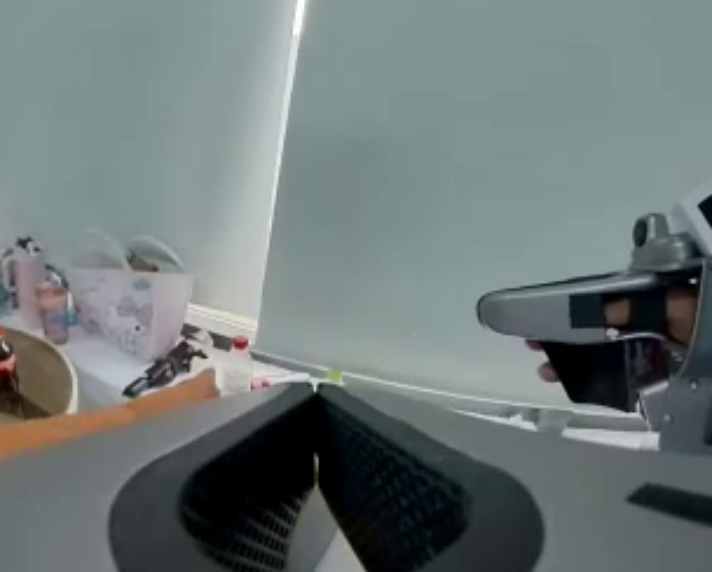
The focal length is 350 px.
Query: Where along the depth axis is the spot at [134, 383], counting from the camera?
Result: Its depth is about 0.787m.
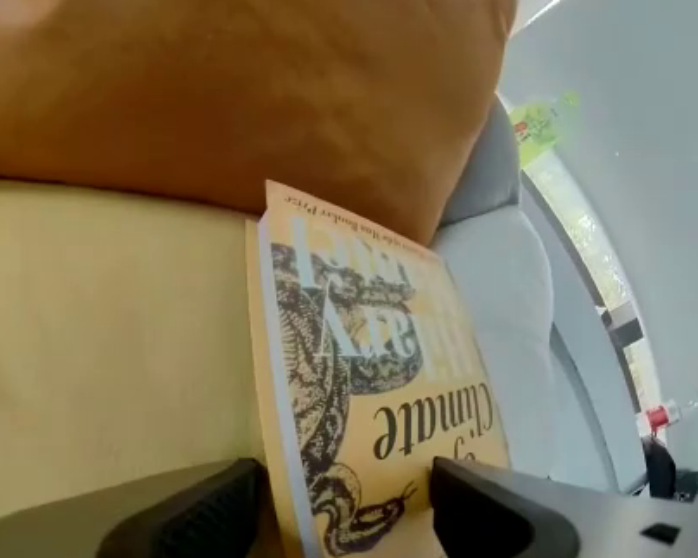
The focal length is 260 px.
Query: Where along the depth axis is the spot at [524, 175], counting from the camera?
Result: Its depth is about 0.636m.
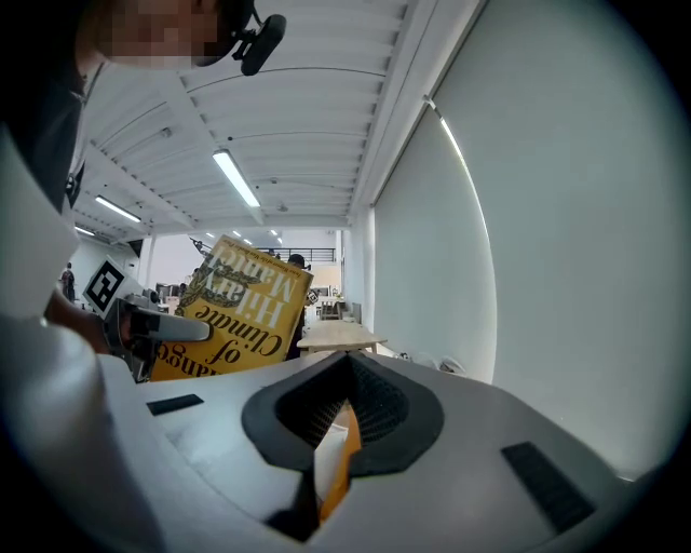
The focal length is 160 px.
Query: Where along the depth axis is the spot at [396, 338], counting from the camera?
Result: Its depth is about 1.651m.
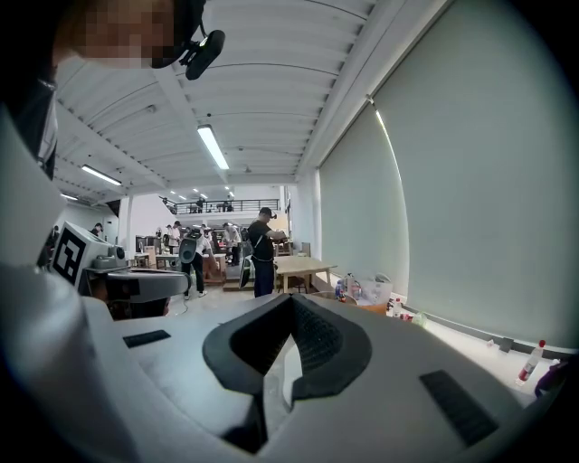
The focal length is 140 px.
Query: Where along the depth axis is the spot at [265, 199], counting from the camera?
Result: Its depth is about 4.868m.
